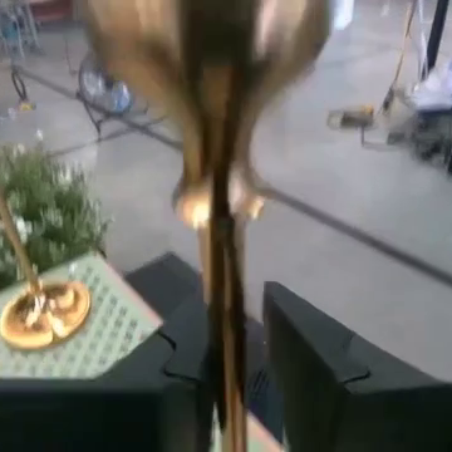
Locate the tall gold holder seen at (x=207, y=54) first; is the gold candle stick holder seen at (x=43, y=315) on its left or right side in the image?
left
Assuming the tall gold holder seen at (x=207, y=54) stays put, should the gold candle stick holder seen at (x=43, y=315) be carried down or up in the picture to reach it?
up
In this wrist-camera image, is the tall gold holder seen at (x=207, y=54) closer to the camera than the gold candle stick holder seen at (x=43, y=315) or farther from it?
closer
